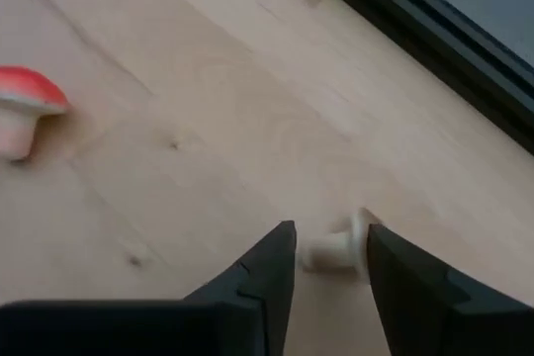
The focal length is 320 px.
Prompt: To swap the small pale mushroom near (x=331, y=250) and the red-capped mushroom near (x=15, y=107), which way should someone at the camera slide the red-capped mushroom near (x=15, y=107), right or left?
(A) right (B) left
Response: (A) right

Prompt: Which side of the black frame rail near (x=500, y=89), left or right in the camera view, faces away from the red-capped mushroom near (x=15, y=107)?
(A) right (B) left
Response: (A) right

Prompt: Cropping slivers off the image's upper edge, which object is lost sooner, the small pale mushroom near (x=331, y=250) or the black frame rail near (x=500, y=89)?
(A) the black frame rail (B) the small pale mushroom
Response: (A) the black frame rail

Prompt: From the camera's viewpoint, should the black frame rail near (x=500, y=89) be moved left or right to close the sideways gap to the small pale mushroom near (x=331, y=250)?
(A) right (B) left
Response: (B) left

